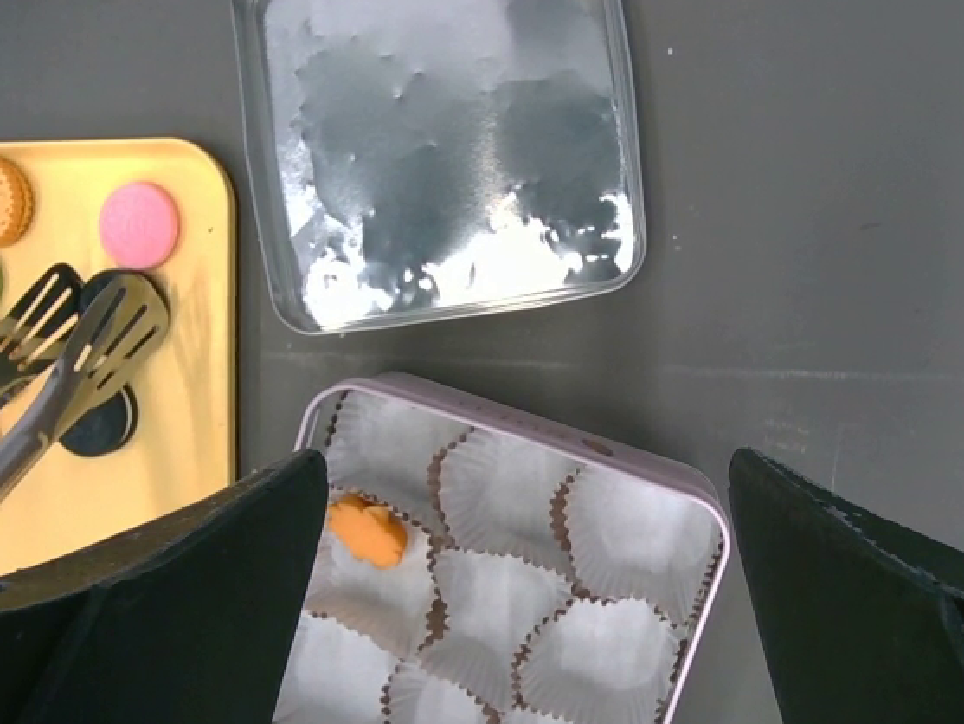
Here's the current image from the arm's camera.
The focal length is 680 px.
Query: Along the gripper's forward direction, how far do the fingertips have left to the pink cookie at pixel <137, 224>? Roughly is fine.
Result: 20 cm
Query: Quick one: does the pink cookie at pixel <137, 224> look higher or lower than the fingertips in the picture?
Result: higher
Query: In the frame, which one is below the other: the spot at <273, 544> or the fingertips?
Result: the spot at <273, 544>
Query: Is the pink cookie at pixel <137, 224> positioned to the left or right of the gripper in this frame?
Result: left
